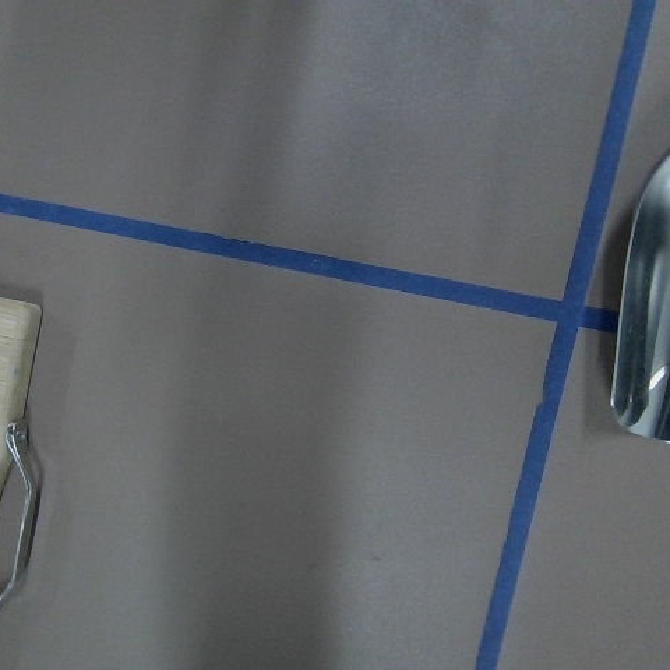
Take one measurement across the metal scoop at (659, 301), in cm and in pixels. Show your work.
Actual span ≈ 12.1 cm
Edge pixels: (659, 164), (659, 438)
Span in the image = 438 − 164 = 274 px
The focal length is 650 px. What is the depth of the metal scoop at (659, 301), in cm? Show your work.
Depth = focal length × actual span ÷ span in the image = 650 × 12.1 ÷ 274 = 28.7 cm
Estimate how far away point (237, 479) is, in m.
0.333
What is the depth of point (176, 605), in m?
0.340
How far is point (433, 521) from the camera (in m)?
0.318
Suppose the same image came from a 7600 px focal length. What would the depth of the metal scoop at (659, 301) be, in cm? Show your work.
Depth = focal length × actual span ÷ span in the image = 7600 × 12.1 ÷ 274 = 335.6 cm
